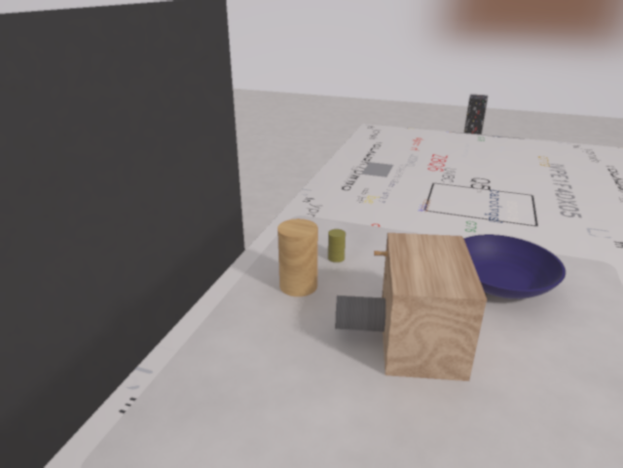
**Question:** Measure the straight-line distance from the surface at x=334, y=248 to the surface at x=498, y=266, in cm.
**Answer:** 18cm

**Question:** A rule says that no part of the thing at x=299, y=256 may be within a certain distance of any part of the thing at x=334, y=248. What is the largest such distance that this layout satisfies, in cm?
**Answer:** 4cm

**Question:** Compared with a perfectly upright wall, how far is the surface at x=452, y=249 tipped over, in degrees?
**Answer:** 90°

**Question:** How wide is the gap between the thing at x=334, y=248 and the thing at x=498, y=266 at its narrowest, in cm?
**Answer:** 11cm

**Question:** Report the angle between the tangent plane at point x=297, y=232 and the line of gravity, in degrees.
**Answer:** 89°

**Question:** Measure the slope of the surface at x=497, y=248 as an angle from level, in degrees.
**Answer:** 50°

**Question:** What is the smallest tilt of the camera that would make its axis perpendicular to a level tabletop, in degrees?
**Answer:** 62°

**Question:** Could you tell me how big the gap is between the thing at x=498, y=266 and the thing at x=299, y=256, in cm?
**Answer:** 14cm

